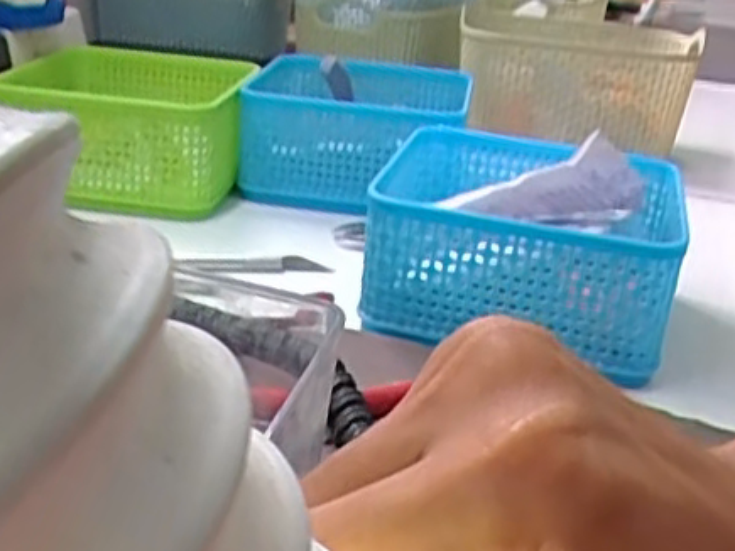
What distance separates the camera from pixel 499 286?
1.360 ft

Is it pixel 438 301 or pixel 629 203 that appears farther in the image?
pixel 629 203

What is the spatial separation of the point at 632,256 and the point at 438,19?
0.392 metres

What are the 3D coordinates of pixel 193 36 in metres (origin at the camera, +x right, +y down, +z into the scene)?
(-0.147, -0.202, 0.849)

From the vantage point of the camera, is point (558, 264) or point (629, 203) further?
point (629, 203)

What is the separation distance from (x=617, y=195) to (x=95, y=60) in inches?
13.10

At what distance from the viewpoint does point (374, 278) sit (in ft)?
1.393

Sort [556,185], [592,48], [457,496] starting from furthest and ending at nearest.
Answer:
[592,48], [556,185], [457,496]

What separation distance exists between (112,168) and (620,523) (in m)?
0.423

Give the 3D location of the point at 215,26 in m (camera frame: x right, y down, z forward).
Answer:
(-0.125, -0.205, 0.830)

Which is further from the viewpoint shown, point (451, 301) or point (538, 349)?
point (451, 301)

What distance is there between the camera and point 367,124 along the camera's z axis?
554 mm

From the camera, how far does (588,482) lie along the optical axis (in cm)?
15.9

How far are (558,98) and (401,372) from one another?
346 millimetres

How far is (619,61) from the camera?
26.85 inches

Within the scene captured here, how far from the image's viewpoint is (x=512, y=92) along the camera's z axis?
0.703 meters

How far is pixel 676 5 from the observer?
1.483m

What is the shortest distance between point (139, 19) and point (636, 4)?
719 millimetres

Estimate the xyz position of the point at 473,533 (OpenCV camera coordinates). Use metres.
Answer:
(0.016, 0.039, 0.156)

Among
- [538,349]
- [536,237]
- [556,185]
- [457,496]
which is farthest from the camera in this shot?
[556,185]

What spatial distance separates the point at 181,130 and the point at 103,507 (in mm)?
475

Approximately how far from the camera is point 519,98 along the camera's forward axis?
0.706 meters

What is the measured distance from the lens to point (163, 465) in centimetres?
6.6
